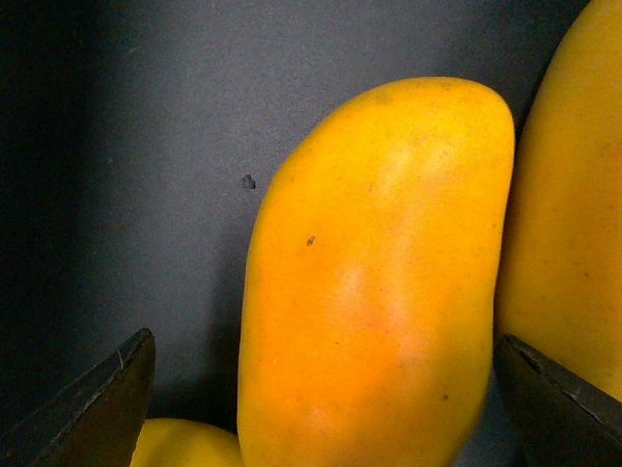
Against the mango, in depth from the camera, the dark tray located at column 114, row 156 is farther.
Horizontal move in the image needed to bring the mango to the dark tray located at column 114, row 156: left.
